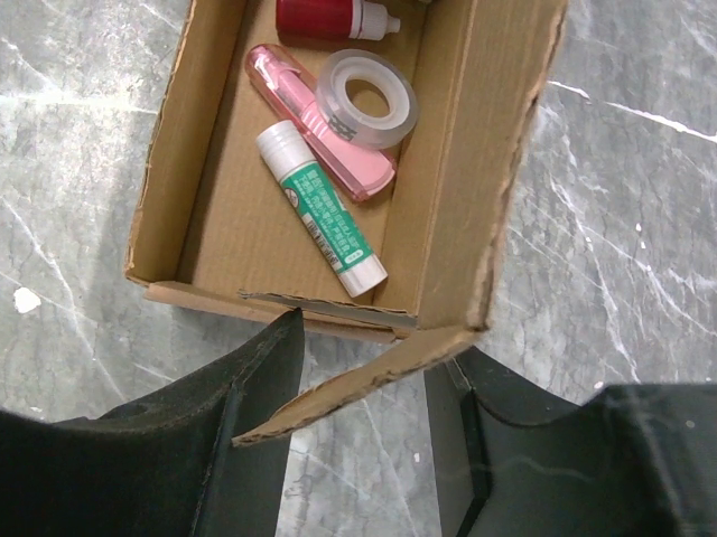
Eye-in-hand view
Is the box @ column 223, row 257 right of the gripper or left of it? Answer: Going by the photo, left.
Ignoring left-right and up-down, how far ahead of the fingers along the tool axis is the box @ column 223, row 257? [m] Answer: The box @ column 223, row 257: 0.06 meters.
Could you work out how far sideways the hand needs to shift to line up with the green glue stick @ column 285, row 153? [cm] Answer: For the green glue stick @ column 285, row 153: 4 centimeters to the left.
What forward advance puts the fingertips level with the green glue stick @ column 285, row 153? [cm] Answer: Around 9 centimeters to go.
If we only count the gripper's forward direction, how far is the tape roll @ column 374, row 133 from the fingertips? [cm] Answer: Roughly 11 centimeters ahead of the tips.
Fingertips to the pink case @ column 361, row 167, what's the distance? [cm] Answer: That's about 10 centimeters.
